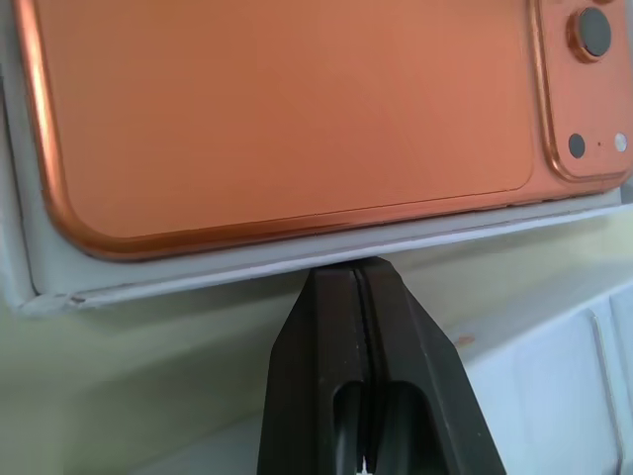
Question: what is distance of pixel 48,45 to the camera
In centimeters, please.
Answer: 6.2

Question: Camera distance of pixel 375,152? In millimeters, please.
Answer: 85

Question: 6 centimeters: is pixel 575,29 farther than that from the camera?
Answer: Yes

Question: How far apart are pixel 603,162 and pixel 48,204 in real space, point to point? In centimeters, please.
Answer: 14.5

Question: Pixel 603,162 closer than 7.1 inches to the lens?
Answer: Yes

